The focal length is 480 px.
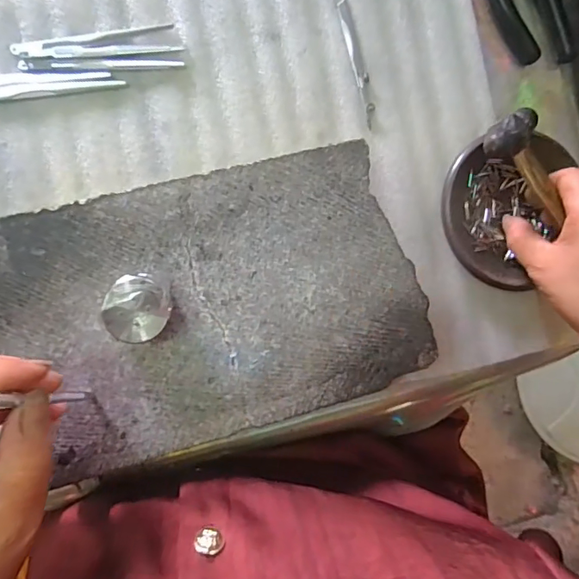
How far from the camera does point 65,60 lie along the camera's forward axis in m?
0.305

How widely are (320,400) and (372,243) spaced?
0.099 metres

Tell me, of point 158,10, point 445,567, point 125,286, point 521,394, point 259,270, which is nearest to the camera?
point 445,567

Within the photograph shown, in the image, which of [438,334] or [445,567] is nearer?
[445,567]

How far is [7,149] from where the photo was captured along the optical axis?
0.309 metres

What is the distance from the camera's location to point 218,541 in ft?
0.819

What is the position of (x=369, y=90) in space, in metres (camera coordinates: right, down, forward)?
(0.058, -0.145, 0.338)

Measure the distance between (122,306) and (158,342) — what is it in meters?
0.035

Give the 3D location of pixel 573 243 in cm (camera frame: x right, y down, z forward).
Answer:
(17.3, -2.9, 28.8)

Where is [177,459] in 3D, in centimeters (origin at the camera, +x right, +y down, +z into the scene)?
(-7.6, 11.5, 34.4)

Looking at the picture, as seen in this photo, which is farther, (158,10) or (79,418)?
(158,10)

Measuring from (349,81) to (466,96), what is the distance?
8.9 cm

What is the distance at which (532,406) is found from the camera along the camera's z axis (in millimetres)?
943

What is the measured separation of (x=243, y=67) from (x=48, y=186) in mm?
152

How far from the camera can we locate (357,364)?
29.5 centimetres

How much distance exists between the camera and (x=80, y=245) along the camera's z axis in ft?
0.879

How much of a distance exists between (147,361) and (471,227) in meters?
0.238

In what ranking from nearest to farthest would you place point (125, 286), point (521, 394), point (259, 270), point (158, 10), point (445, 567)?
point (445, 567) → point (125, 286) → point (259, 270) → point (158, 10) → point (521, 394)

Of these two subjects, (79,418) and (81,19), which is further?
(81,19)

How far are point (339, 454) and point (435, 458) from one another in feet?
0.409

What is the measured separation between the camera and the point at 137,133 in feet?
1.041

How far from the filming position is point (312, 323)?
0.949 ft

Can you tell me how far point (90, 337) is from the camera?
0.273 m
